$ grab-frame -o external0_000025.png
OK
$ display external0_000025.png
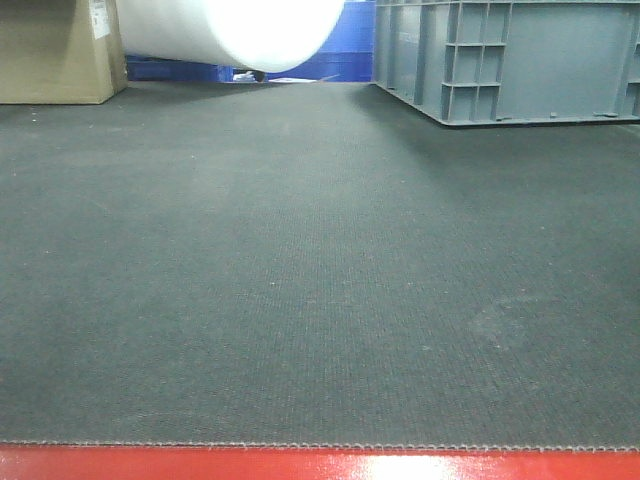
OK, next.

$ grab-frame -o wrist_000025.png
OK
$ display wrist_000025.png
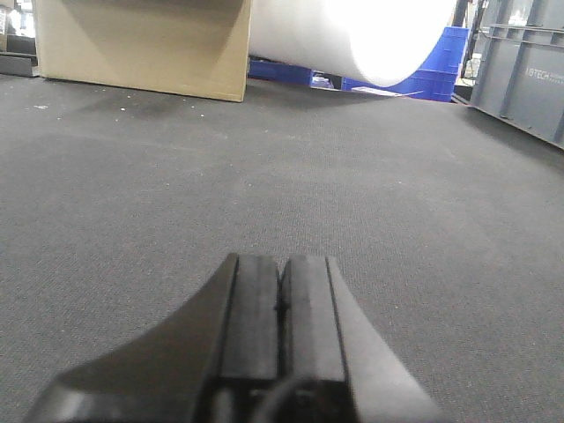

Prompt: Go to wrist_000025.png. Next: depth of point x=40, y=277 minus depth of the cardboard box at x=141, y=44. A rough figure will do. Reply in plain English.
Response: Approximately -619 mm.

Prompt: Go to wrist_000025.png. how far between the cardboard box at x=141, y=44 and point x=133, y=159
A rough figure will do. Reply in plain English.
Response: Roughly 461 mm.

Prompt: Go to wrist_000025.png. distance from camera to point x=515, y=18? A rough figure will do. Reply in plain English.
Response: I'd say 1081 mm.

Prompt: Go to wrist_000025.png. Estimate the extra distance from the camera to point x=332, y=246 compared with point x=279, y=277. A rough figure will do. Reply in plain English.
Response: By about 317 mm.

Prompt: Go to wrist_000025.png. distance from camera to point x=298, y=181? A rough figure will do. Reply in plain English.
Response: About 575 mm.

